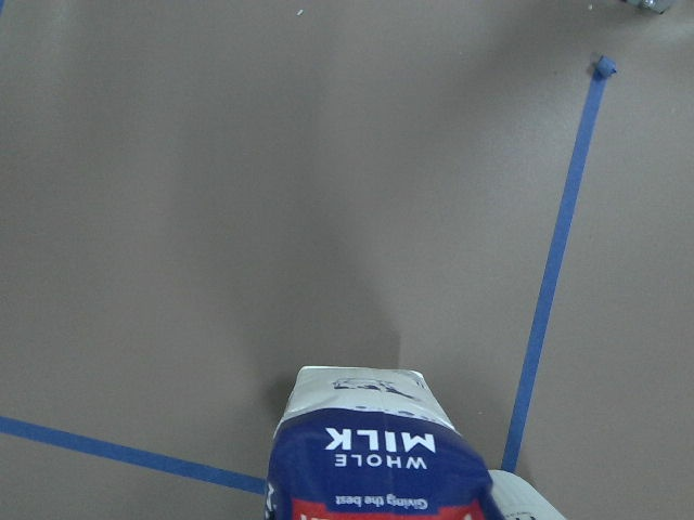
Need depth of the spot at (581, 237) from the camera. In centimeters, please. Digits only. 34.1
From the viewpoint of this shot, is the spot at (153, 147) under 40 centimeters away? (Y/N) Y
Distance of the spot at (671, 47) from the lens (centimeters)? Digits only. 34.4
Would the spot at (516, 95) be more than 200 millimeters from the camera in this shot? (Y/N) Y
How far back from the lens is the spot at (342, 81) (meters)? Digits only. 0.334
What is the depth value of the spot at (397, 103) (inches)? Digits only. 13.2
